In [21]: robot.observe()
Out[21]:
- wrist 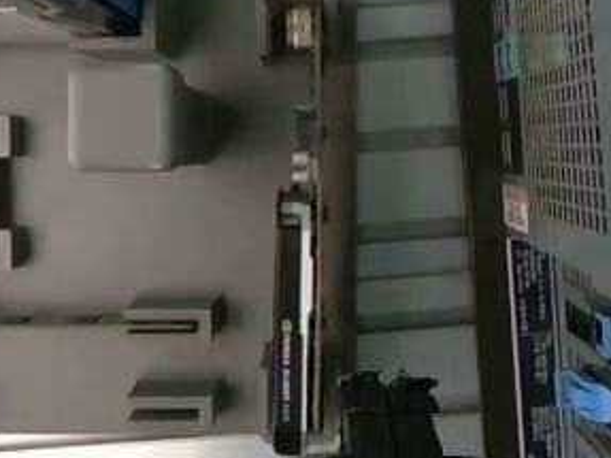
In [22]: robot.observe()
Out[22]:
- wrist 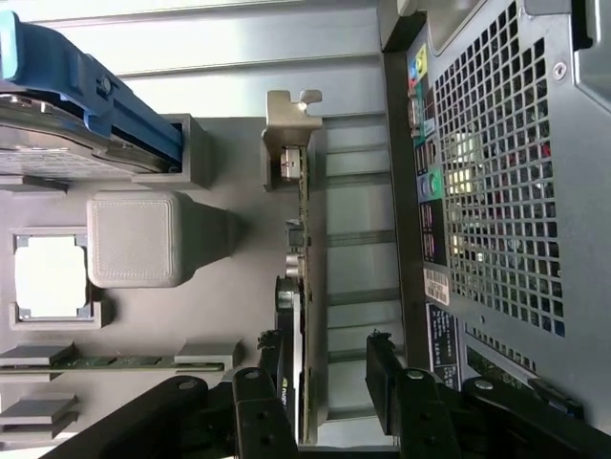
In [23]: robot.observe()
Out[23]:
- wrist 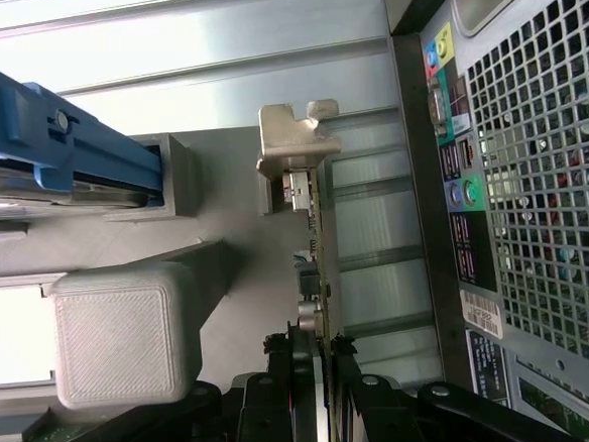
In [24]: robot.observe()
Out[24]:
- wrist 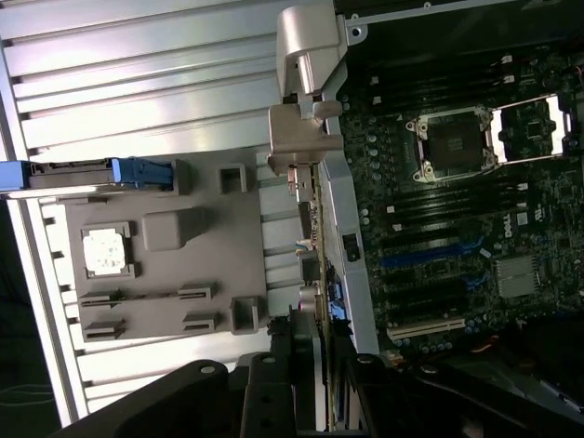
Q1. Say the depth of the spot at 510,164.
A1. 39.9 centimetres

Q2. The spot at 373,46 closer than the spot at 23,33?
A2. yes

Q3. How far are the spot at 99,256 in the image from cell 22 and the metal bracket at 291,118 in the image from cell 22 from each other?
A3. 7.5 centimetres

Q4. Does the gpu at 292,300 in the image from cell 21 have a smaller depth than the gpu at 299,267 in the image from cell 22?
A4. no

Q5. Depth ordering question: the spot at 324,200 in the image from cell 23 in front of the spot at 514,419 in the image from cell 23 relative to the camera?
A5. no

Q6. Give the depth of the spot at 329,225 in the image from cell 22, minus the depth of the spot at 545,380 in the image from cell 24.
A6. -8.3 centimetres

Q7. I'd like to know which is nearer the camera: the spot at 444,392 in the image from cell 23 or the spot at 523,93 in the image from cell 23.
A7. the spot at 444,392 in the image from cell 23

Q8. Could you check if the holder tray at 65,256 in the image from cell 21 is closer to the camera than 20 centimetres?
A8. no

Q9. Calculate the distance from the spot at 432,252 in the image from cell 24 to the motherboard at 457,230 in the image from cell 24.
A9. 3.7 centimetres

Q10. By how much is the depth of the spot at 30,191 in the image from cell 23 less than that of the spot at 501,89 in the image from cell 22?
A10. 3.9 centimetres

